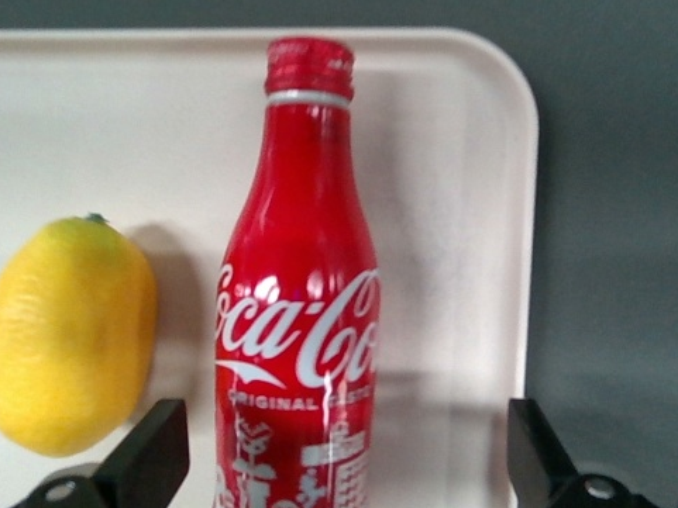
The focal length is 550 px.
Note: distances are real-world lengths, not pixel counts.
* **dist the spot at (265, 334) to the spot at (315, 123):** 60 mm.
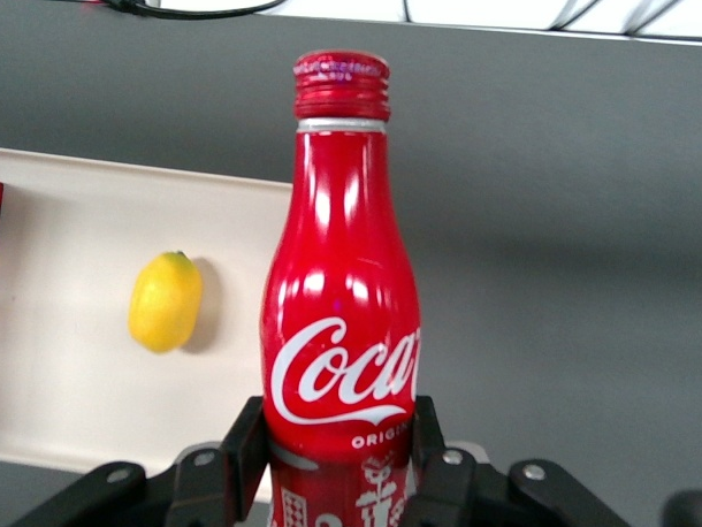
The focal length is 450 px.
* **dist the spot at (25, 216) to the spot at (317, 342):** 393 mm.
